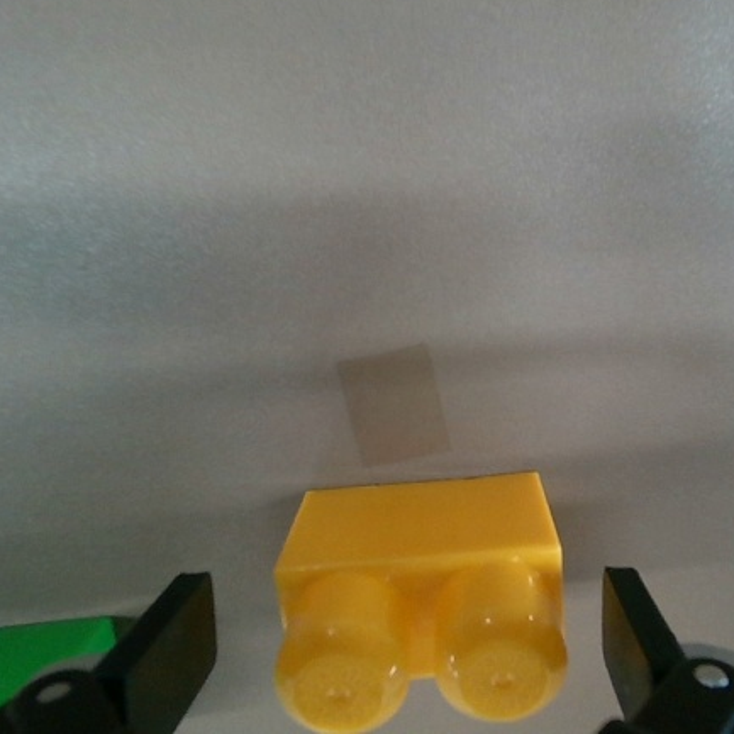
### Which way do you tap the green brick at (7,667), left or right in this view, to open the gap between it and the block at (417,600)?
left

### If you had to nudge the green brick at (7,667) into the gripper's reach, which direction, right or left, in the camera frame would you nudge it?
right

